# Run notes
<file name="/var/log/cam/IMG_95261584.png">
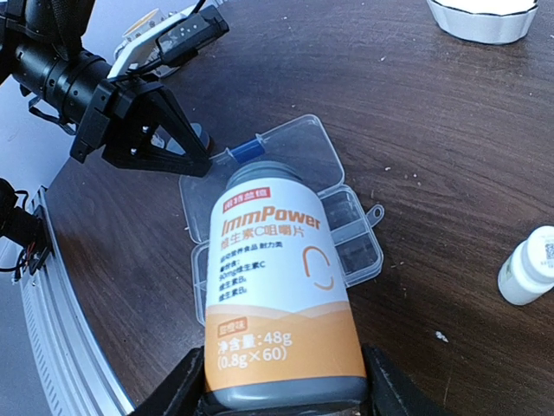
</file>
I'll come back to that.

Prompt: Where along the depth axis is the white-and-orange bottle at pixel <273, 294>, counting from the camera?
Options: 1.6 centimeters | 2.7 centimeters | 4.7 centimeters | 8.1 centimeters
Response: 8.1 centimeters

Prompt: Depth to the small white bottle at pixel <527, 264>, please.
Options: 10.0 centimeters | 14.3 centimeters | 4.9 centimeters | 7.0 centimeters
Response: 10.0 centimeters

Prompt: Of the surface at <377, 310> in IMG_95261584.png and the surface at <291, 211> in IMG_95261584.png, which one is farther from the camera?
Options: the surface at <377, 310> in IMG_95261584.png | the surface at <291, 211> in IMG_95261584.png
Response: the surface at <377, 310> in IMG_95261584.png

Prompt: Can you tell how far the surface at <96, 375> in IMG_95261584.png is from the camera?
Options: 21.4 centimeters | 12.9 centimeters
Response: 21.4 centimeters

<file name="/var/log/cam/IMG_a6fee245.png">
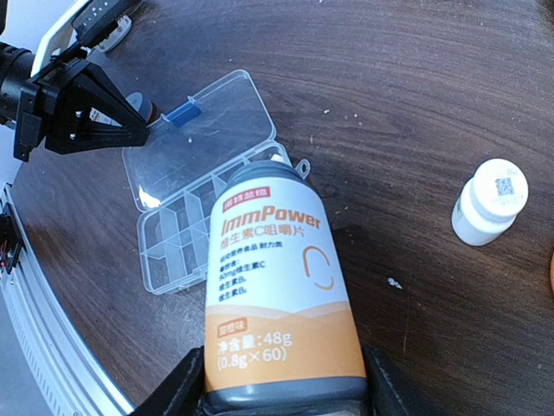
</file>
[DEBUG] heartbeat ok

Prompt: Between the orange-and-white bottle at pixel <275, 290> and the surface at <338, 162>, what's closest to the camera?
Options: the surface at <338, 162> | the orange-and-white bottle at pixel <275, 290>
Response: the orange-and-white bottle at pixel <275, 290>

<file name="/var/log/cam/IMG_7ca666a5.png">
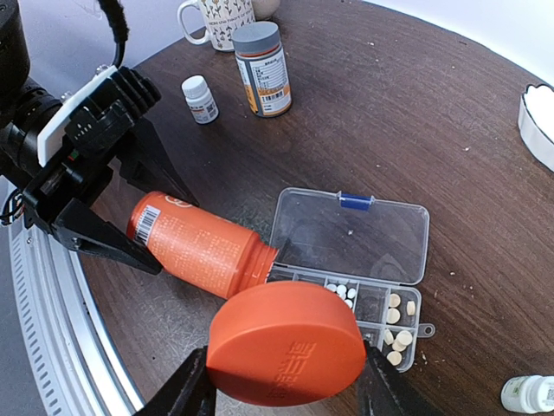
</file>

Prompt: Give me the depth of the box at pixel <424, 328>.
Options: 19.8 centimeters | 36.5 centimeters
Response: 19.8 centimeters

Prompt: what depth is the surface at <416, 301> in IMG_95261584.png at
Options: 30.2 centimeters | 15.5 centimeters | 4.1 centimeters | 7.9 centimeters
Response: 15.5 centimeters

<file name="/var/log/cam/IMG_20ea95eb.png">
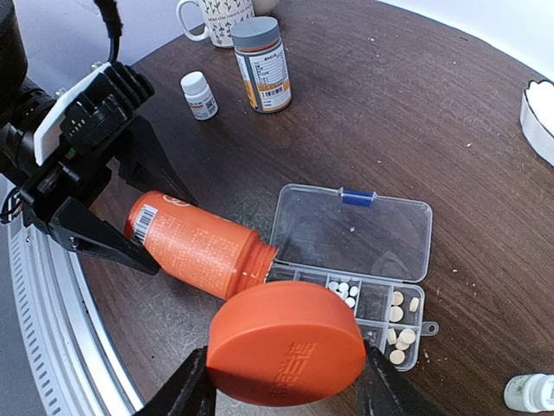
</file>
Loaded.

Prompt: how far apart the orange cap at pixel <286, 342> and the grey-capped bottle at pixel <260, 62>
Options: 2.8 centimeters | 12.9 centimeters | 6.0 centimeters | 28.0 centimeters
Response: 28.0 centimeters

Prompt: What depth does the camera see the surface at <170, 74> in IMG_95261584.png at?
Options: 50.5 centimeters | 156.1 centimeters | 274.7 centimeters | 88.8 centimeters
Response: 50.5 centimeters

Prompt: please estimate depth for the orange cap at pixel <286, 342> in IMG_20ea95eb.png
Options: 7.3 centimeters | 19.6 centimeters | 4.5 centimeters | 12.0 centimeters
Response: 7.3 centimeters

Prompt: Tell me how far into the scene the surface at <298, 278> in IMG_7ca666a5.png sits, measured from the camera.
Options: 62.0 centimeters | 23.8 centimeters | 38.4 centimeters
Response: 23.8 centimeters

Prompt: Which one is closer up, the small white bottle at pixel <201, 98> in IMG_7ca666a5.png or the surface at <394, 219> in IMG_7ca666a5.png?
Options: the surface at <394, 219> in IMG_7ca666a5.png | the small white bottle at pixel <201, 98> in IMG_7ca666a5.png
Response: the surface at <394, 219> in IMG_7ca666a5.png

